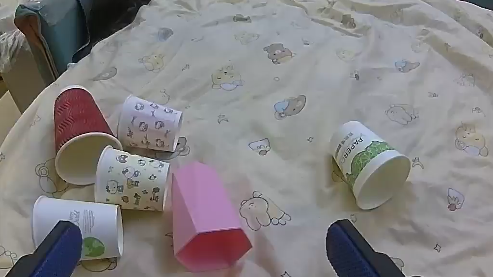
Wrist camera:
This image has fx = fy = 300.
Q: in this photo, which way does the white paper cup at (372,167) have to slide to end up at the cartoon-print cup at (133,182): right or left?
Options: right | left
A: left
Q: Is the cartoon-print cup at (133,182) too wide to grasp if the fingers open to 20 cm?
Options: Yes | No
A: No
